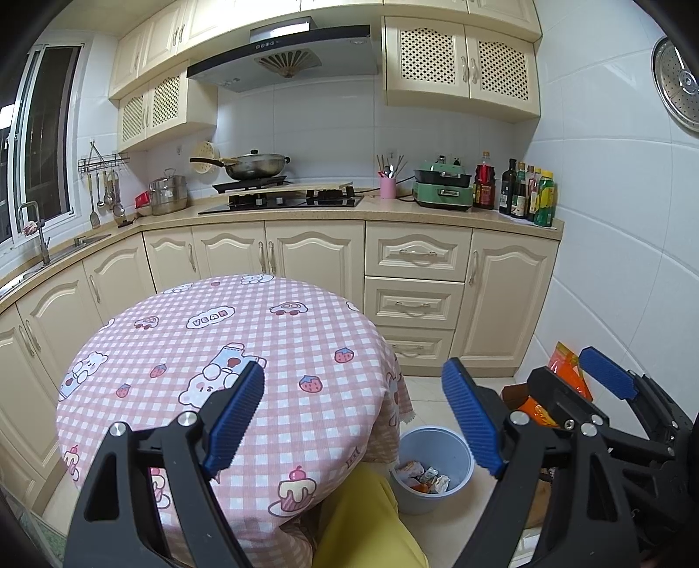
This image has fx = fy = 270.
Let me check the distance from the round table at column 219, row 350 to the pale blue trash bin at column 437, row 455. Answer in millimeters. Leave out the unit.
758
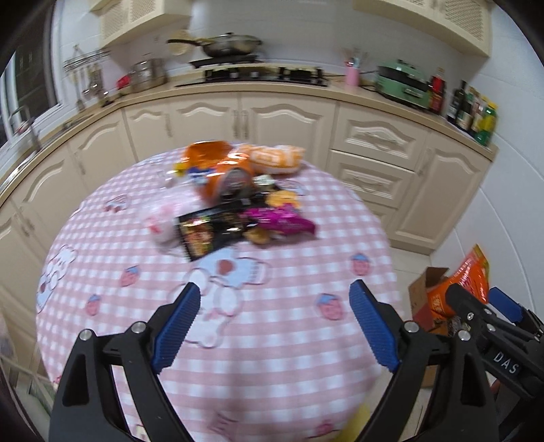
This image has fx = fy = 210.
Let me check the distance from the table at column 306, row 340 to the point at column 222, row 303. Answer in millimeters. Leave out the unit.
88
